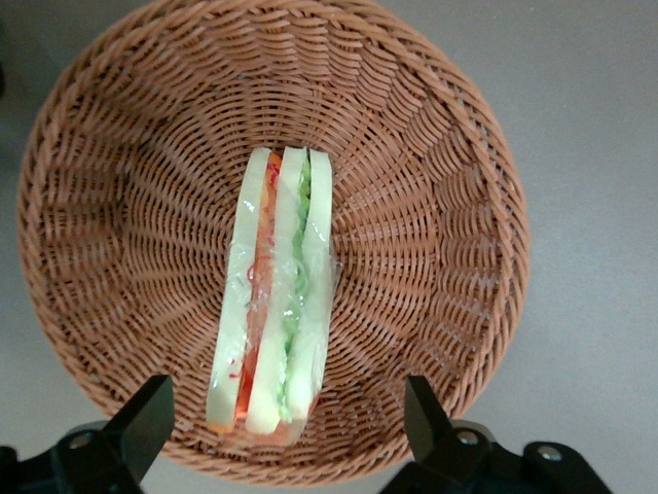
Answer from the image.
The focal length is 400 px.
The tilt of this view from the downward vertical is 12 deg.
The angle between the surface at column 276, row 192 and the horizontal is 45 deg.
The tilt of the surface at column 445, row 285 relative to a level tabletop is 61 deg.
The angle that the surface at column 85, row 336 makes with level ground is 54 deg.
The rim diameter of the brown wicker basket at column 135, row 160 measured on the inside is 278 mm.
